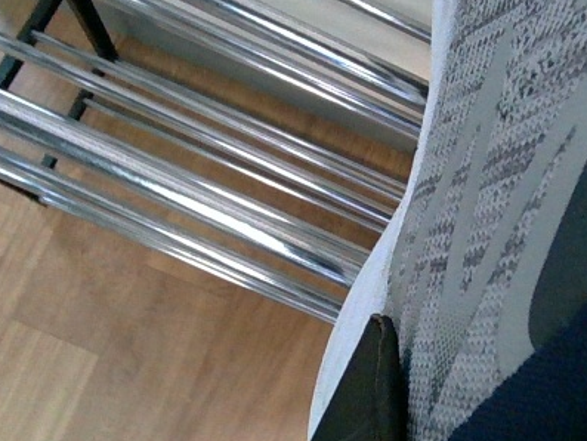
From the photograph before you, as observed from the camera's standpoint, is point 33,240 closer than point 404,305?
No

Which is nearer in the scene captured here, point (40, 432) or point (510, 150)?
point (510, 150)

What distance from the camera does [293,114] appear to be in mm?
661

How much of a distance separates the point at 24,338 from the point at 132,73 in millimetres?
303

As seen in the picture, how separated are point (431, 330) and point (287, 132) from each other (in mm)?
591

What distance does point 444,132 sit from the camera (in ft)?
0.326

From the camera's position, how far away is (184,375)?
2.128 feet

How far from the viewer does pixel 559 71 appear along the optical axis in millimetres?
68

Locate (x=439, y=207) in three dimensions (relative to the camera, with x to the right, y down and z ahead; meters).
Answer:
(0.023, -0.002, 0.090)

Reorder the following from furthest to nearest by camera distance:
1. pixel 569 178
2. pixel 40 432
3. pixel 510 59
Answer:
pixel 40 432, pixel 510 59, pixel 569 178

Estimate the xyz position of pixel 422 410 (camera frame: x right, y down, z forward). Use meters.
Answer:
(0.016, 0.023, 0.071)

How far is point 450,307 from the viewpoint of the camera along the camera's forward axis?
0.073 meters

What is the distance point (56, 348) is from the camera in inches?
25.59

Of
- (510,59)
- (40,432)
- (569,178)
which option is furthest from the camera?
(40,432)

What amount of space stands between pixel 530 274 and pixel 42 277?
671mm

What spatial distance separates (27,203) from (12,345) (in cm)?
15.2

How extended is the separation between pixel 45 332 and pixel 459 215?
2.131 ft

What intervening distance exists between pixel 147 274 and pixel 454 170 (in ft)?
1.990

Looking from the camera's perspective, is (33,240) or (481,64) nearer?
(481,64)

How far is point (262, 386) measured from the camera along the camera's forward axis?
25.56 inches

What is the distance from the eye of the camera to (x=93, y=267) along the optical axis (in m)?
0.663

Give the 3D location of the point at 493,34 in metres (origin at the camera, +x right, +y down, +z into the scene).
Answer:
(0.032, -0.030, 0.091)

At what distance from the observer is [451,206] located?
0.278 ft
